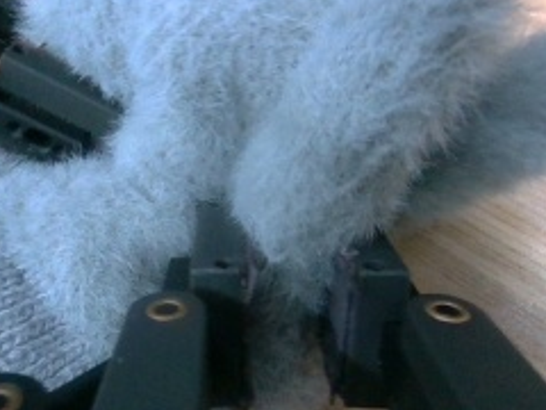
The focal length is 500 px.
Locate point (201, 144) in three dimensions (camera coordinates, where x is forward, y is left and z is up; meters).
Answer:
(0.105, 0.016, 0.013)

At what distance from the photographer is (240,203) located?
0.292ft

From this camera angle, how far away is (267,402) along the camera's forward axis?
8.9cm

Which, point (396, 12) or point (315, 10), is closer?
point (396, 12)

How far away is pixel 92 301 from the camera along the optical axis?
93mm

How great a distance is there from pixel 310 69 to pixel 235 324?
0.044 m

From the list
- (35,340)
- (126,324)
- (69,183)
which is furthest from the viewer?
(69,183)

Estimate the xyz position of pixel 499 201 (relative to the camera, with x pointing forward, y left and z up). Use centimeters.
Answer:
(11.5, -5.0, 0.1)

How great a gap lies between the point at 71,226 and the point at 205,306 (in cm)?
5.3

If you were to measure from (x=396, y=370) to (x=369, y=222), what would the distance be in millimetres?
25

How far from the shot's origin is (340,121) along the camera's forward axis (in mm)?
81

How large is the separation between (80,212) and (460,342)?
0.085 meters

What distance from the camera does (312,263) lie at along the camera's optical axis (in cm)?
8.6

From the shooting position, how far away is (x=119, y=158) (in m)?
0.103

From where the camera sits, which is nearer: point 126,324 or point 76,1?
point 126,324

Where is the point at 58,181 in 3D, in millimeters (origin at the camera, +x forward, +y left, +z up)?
(116, 52, 6)

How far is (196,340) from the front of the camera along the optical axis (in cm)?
6.3

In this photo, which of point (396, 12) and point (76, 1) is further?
point (76, 1)

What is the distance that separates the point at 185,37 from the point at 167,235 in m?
0.042

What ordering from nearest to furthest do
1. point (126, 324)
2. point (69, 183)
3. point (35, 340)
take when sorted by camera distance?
point (126, 324)
point (35, 340)
point (69, 183)

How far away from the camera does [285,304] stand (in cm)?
8.7

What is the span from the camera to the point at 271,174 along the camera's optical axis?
8.6cm
